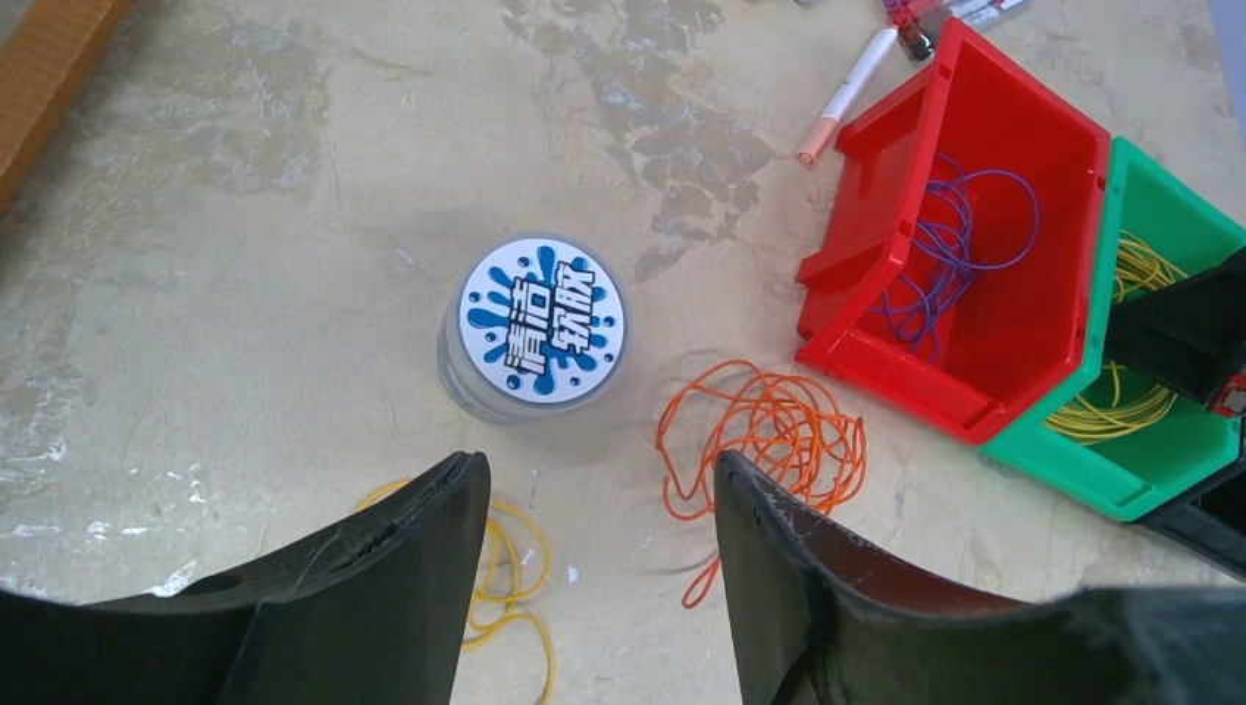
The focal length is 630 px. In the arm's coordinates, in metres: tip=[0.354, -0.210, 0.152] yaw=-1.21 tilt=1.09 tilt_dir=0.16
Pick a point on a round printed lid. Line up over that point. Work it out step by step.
Round printed lid: at (542, 326)
Where the gripper would land: (501, 480)
Error right in the picture ≈ 0.000 m
Error up in the picture ≈ 0.050 m
Picture right, in the arm's axes = (cos(yaw), sin(yaw)) = (cos(-1.21), sin(-1.21)) = (0.353, -0.936)
Picture up, in the arm's axes = (-sin(yaw), cos(yaw)) = (0.936, 0.353)
Move = error right × picture right + error up × picture up = 0.000 × (0.353, -0.936) + 0.050 × (0.936, 0.353) = (0.047, 0.018) m
New position = tip + move = (0.354, -0.210) + (0.047, 0.018) = (0.401, -0.192) m
Distance to move = √(0.047² + 0.018²) = 0.050 m
Lined up before the move (within 0.02 m)? 0.050 ≥ 0.02, so no
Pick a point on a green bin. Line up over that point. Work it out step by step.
Green bin: at (1127, 473)
Where the gripper would land: (501, 480)
Error right in the picture ≈ 0.338 m
Error up in the picture ≈ 0.005 m
Picture right, in the arm's axes = (cos(yaw), sin(yaw)) = (cos(-1.21), sin(-1.21)) = (0.353, -0.936)
Picture up, in the arm's axes = (-sin(yaw), cos(yaw)) = (0.936, 0.353)
Move = error right × picture right + error up × picture up = 0.338 × (0.353, -0.936) + 0.005 × (0.936, 0.353) = (0.124, -0.315) m
New position = tip + move = (0.354, -0.210) + (0.124, -0.315) = (0.478, -0.525) m
Distance to move = √(0.124² + (-0.315)²) = 0.339 m
Lined up before the move (within 0.02 m)? 0.339 ≥ 0.02, so no
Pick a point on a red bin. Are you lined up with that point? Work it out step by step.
Red bin: at (971, 110)
Where the gripper would land: (501, 480)
Error right in the picture ≈ 0.235 m
Error up in the picture ≈ 0.199 m
Picture right, in the arm's axes = (cos(yaw), sin(yaw)) = (cos(-1.21), sin(-1.21)) = (0.353, -0.936)
Picture up, in the arm's axes = (-sin(yaw), cos(yaw)) = (0.936, 0.353)
Move = error right × picture right + error up × picture up = 0.235 × (0.353, -0.936) + 0.199 × (0.936, 0.353) = (0.269, -0.150) m
New position = tip + move = (0.354, -0.210) + (0.269, -0.150) = (0.623, -0.360) m
Distance to move = √(0.269² + (-0.150)²) = 0.308 m
Lined up (within 0.02 m)? 0.308 ≥ 0.02, so no
